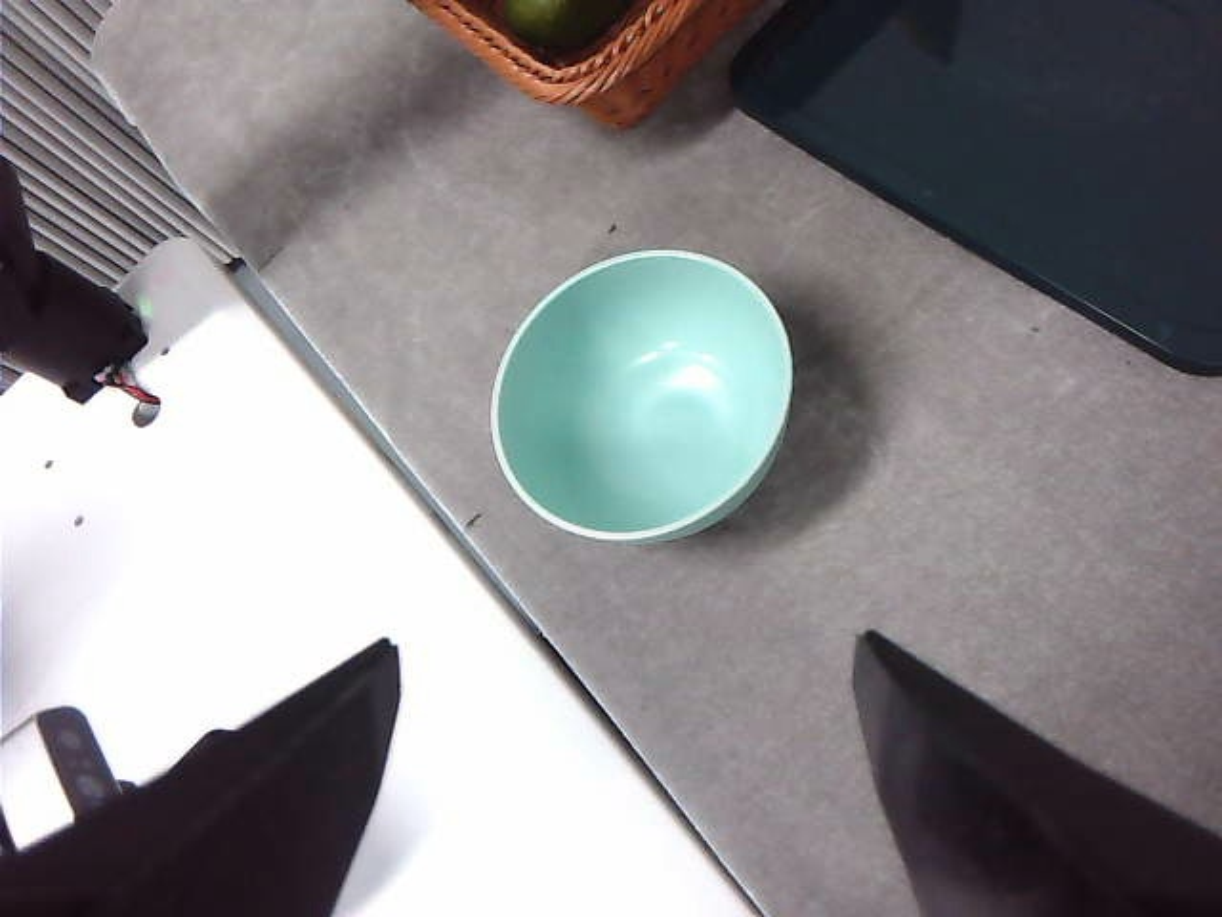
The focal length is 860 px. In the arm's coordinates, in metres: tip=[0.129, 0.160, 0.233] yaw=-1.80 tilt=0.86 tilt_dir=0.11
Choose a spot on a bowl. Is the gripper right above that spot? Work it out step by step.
Bowl: at (644, 396)
Where the gripper would land: (842, 777)
Offset right in the picture ≈ -0.069 m
Offset up in the picture ≈ 0.158 m
Picture right, in the arm's axes = (cos(yaw), sin(yaw)) = (cos(-1.80), sin(-1.80)) = (-0.227, -0.974)
Picture up, in the arm's axes = (-sin(yaw), cos(yaw)) = (0.974, -0.227)
Move = offset right × picture right + offset up × picture up = -0.069 × (-0.227, -0.974) + 0.158 × (0.974, -0.227) = (0.170, 0.031) m
Goal = tip + move = (0.129, 0.160) + (0.170, 0.031) = (0.299, 0.191) m
Distance to move = √(0.170² + 0.031²) = 0.173 m
Lined up (within 0.02 m)? 0.173 ≥ 0.02, so no
